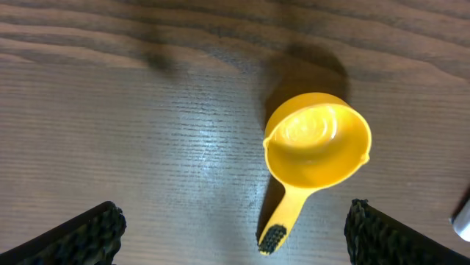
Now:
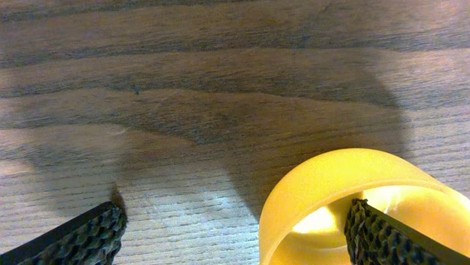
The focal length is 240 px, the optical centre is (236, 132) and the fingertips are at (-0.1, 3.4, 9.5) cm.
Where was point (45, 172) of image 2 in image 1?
[154, 71]
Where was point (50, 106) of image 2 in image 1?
[172, 33]
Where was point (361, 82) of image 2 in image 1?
[332, 58]
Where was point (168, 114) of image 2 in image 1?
[232, 52]
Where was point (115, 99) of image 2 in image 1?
[207, 38]
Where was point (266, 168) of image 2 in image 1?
[274, 96]
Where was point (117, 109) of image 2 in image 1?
[206, 43]
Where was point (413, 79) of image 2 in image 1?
[357, 63]
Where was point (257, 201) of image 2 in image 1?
[265, 114]
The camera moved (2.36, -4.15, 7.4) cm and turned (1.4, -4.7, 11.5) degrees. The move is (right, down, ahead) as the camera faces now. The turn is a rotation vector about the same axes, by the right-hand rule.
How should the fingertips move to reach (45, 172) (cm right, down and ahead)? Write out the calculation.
Same point in image 1: (154, 71)
Lens distortion: small
Without the rotation = (154, 71) rotated by (-1.4, 4.7, -11.5) degrees = (166, 94)
Parallax in x = 166 − 45 = 121 px
Pixels from centre = 166 − 236 = -70 px
Depth = (focal length × move right − pixels from centre × move ahead) / parallax = (240 × 2.36 − (-70) × 7.4) / 121 = (566.4 − (-518)) / 121 = 1084.4 / 121 = 9.0 cm
Right of the camera = (x − centre x) × depth / focal length = (45 − 236) × 9.0 / 240 = -7.2 cm
Down from the camera = (y − centre y) × depth / focal length = (172 − 132) × 9.0 / 240 = 1.5 cm
Offset = (right, down, depth) − fingertips = (-7.2, 1.5, 9.0) − (-0.1, 3.4, 9.5) = (-7.1, -1.9, -0.5) cm
Between the fingers? no
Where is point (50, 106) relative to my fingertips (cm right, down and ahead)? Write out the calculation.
Same point in image 1: (172, 33)
Lens distortion: small
Without the rotation = (172, 33) rotated by (-1.4, 4.7, -11.5) degrees = (176, 54)
Parallax in x = 176 − 50 = 126 px
Pixels from centre = 176 − 236 = -60 px
Depth = (focal length × move right − pixels from centre × move ahead) / parallax = (240 × 2.36 − (-60) × 7.4) / 126 = (566.4 − (-444)) / 126 = 1010.4 / 126 = 8.0 cm
Right of the camera = (x − centre x) × depth / focal length = (50 − 236) × 8.0 / 240 = -6.2 cm
Down from the camera = (y − centre y) × depth / focal length = (106 − 132) × 8.0 / 240 = -0.9 cm
Offset = (right, down, depth) − fingertips = (-6.2, -0.9, 8.0) − (-0.1, 3.4, 9.5) = (-6.1, -4.3, -1.5) cm
Between the fingers? no
